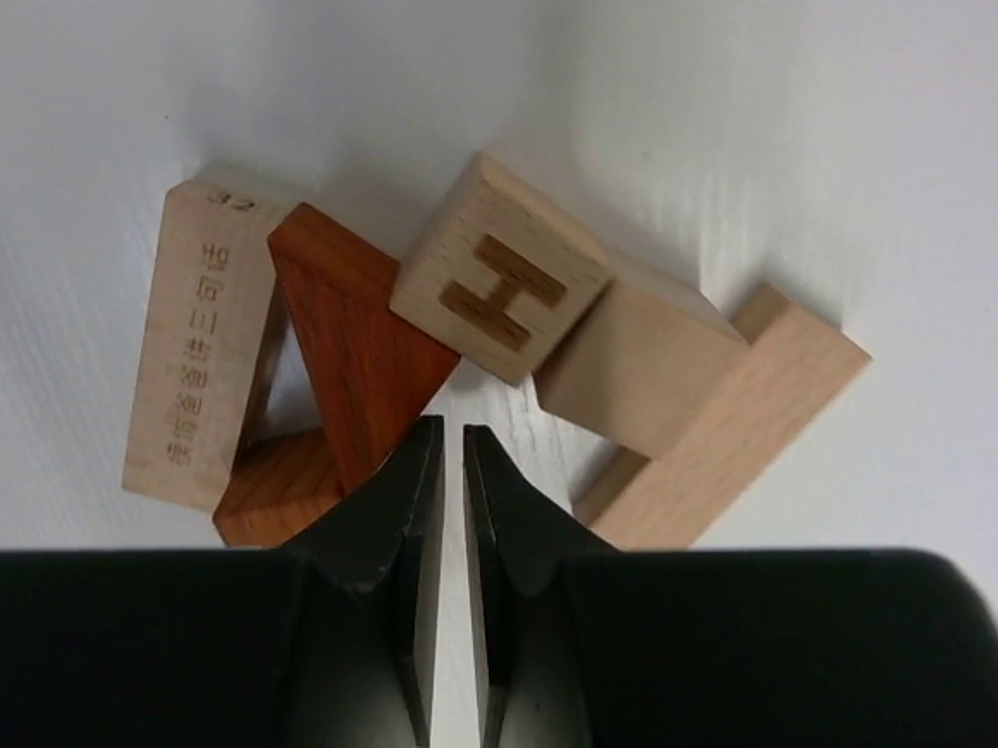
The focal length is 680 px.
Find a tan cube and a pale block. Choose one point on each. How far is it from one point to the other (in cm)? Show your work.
Tan cube: at (640, 365), depth: about 12.4 cm
Pale block: at (212, 339), depth: about 14.0 cm
Gap in the image plane: about 8.5 cm
Depth gap = 14.0 - 12.4 = 1.6 cm
Total distance = sqrt(gap in the image plane^2 + depth gap^2) = sqrt(8.5^2 + 1.6^2) = 8.6 cm
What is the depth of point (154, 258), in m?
0.145
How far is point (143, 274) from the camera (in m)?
0.147
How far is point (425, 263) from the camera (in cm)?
11.7
